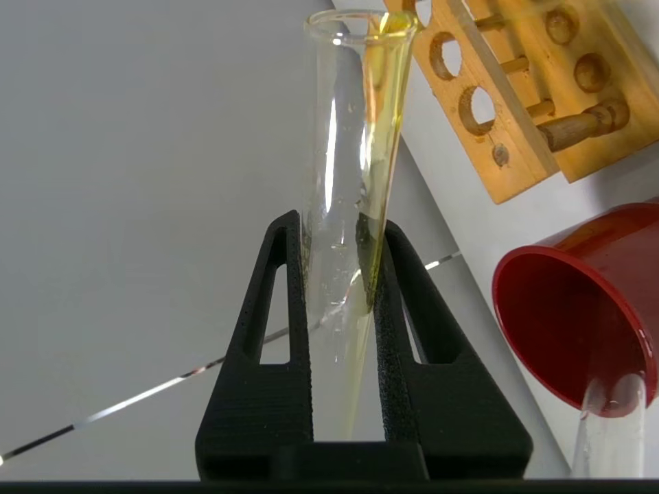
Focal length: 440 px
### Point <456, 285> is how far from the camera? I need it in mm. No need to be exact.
420 mm

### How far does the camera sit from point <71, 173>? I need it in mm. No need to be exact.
363 mm

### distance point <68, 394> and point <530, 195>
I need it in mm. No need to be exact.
373 mm

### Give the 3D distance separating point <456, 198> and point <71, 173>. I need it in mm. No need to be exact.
332 mm

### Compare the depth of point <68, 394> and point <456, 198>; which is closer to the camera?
point <68, 394>

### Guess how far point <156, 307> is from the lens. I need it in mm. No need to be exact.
356 mm

